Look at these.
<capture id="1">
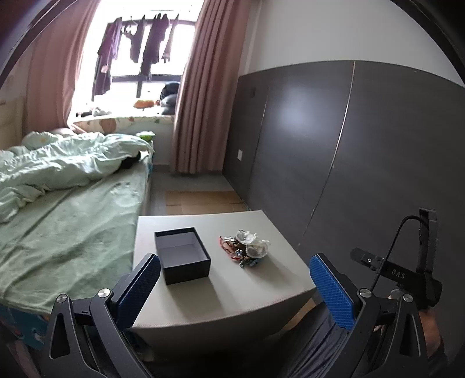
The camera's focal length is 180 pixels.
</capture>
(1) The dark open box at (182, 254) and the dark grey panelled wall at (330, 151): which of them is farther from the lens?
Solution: The dark grey panelled wall is more distant.
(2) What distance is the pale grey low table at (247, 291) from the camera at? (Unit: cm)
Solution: Roughly 35.1 cm.
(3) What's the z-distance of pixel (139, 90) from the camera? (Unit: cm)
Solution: The depth is 197.6 cm.
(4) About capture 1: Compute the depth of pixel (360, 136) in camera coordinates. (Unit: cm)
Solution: Approximately 55.2 cm.
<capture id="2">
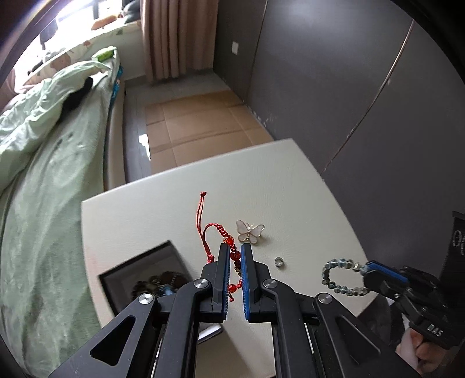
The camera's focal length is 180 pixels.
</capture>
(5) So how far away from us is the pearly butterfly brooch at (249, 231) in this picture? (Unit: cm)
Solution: Around 24.6 cm.
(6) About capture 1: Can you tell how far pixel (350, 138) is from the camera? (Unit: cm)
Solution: Maybe 60.2 cm.
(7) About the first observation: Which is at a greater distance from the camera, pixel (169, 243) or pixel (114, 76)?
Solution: Pixel (114, 76) is more distant.
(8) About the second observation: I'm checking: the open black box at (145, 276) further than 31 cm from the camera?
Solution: No
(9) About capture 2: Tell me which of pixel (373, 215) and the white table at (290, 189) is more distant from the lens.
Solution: My answer is pixel (373, 215).
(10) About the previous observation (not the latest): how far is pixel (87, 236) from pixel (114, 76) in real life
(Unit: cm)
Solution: They're about 269.3 cm apart.
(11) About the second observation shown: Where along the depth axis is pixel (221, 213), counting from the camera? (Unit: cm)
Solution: I'd say 25.7 cm.
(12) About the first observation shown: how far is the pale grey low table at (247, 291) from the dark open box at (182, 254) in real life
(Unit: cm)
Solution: ~17.6 cm
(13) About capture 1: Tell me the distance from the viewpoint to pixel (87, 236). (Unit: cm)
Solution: It's roughly 36.3 cm from the lens.
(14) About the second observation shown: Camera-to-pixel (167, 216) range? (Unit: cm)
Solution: Estimated at 24.5 cm.
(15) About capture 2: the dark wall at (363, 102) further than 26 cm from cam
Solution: Yes
